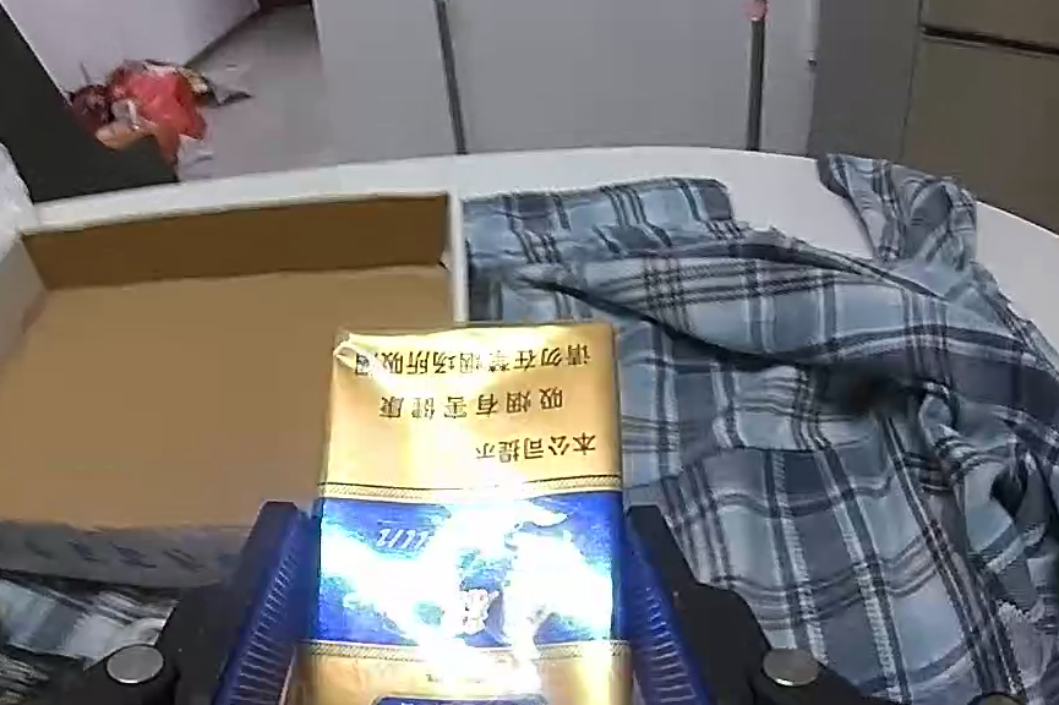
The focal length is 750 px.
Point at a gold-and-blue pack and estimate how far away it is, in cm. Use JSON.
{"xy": [465, 662], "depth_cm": 10.3}
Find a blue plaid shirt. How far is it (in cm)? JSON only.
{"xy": [860, 447], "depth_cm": 24.7}
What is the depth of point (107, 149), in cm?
107.8
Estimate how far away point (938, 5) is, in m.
0.719
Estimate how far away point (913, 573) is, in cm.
19.7
